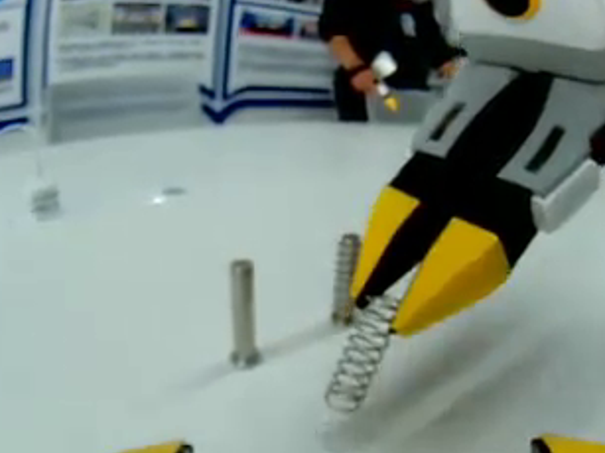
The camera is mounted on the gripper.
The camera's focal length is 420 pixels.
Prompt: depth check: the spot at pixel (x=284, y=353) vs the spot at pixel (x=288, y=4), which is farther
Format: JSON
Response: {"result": "spot at pixel (x=288, y=4)"}

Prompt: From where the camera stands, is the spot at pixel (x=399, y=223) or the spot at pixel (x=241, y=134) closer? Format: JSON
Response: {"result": "spot at pixel (x=399, y=223)"}

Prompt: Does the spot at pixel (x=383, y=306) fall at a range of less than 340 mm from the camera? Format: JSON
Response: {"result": true}

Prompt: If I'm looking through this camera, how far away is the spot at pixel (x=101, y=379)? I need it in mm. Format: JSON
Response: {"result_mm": 194}

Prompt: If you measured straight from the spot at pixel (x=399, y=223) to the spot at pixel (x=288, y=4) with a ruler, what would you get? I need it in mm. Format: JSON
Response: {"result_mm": 2389}

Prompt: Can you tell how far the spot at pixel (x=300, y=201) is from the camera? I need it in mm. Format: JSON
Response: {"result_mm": 498}

